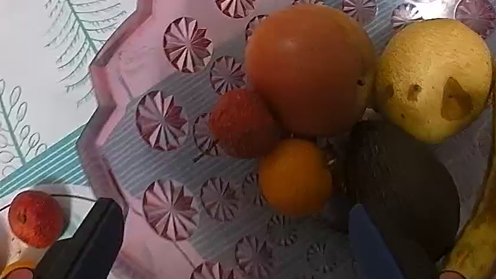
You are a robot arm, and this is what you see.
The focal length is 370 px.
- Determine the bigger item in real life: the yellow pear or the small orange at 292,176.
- the yellow pear
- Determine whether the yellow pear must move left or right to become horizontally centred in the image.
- left
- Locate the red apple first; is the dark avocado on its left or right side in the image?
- right
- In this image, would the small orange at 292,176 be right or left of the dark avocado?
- left
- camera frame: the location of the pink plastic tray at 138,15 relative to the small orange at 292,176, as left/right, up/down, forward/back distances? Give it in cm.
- left by 7 cm, up by 8 cm, forward by 0 cm
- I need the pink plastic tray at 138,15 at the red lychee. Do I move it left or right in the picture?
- right
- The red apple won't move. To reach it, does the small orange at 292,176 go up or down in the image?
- up
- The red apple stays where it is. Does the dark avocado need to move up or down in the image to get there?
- up
